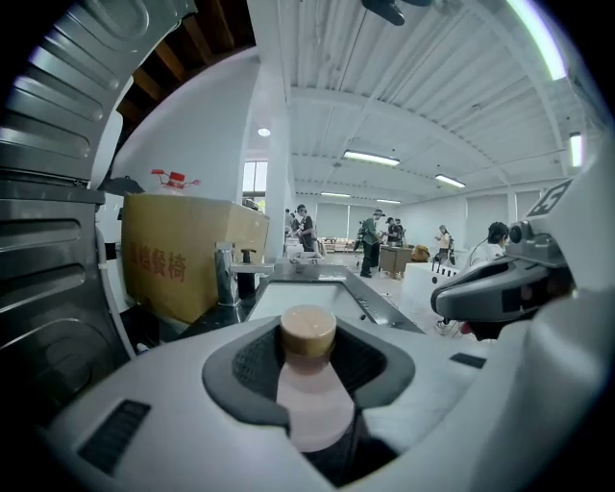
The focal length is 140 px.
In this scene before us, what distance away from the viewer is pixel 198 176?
2.829 ft

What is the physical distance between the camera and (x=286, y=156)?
5.824 ft

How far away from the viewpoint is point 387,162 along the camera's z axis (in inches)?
102.95

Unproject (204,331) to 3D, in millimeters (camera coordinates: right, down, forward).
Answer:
(-206, 171, 233)

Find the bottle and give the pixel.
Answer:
(308,389)

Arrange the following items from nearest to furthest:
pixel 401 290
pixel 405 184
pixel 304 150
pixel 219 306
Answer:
1. pixel 219 306
2. pixel 401 290
3. pixel 304 150
4. pixel 405 184

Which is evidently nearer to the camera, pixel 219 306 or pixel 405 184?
pixel 219 306

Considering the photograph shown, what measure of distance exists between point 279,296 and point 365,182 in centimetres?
511.3

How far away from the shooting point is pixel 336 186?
14.837 feet

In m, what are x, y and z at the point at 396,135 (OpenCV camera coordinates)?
(1.670, -2.071, 2.043)

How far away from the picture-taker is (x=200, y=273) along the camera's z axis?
39.3cm

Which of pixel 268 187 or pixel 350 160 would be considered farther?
pixel 350 160

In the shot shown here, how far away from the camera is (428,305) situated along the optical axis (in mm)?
1800

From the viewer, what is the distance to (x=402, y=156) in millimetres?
2724

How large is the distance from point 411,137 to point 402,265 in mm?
2877

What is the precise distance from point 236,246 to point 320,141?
3.154 meters

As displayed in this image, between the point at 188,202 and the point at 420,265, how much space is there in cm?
310.2

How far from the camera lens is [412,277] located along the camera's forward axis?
2231mm
